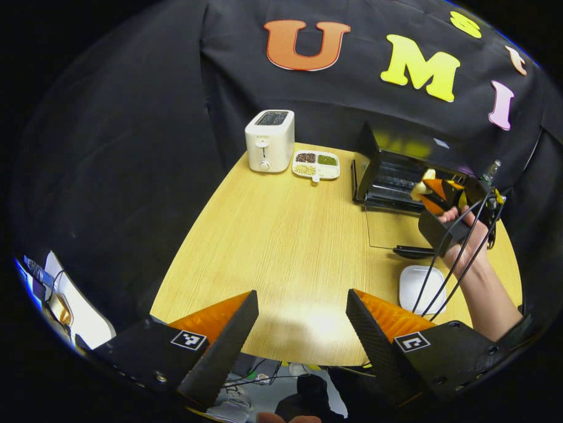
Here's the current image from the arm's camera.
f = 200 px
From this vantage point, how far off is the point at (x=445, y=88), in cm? roughly 43.0 cm
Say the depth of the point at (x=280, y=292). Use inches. roughly 13.6 in
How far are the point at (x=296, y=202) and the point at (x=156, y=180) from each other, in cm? roughly 53.1 cm
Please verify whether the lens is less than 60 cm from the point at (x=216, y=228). yes
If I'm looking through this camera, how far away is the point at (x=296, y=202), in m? roughly 0.510 m
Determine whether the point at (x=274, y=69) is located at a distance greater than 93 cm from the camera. no
